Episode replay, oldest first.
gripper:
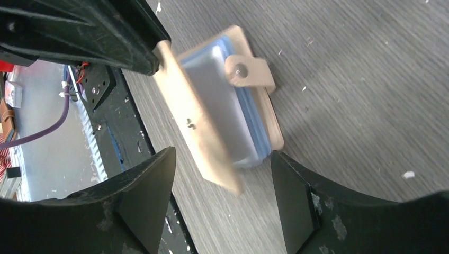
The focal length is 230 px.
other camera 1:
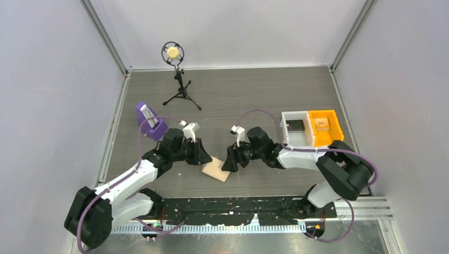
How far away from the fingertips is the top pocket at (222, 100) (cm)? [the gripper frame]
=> 4.0
